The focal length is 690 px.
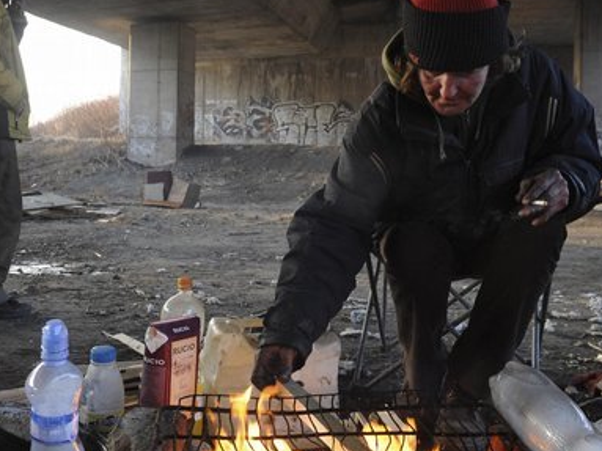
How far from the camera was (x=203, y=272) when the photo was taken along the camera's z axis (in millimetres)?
6272

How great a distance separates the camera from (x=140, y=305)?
487 centimetres

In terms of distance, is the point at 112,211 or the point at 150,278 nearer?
the point at 150,278

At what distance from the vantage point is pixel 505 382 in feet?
6.86

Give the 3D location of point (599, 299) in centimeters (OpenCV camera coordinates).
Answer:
(220, 54, 520)

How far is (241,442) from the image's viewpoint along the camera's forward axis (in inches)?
69.3

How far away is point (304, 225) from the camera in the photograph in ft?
7.22

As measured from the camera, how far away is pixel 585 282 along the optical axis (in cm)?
610

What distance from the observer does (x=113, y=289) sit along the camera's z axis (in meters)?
5.41

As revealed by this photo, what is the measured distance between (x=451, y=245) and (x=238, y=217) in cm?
901

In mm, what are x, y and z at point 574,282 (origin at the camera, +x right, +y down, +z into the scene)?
(2366, 490, 6109)

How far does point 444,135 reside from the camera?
226cm

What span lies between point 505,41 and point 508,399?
1.06 meters

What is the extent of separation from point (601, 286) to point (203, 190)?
448 inches

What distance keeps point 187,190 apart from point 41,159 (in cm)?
805

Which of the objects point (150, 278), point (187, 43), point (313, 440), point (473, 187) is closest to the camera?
point (313, 440)

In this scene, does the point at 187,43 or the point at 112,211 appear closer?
the point at 112,211

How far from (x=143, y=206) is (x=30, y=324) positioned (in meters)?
8.62

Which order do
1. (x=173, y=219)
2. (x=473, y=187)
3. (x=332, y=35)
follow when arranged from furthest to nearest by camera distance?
(x=332, y=35)
(x=173, y=219)
(x=473, y=187)

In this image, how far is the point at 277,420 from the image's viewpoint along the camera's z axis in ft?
6.76

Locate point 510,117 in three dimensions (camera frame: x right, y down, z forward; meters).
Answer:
(0.70, -0.36, 2.33)

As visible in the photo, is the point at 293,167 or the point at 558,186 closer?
the point at 558,186

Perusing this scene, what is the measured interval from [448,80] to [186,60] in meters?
16.8
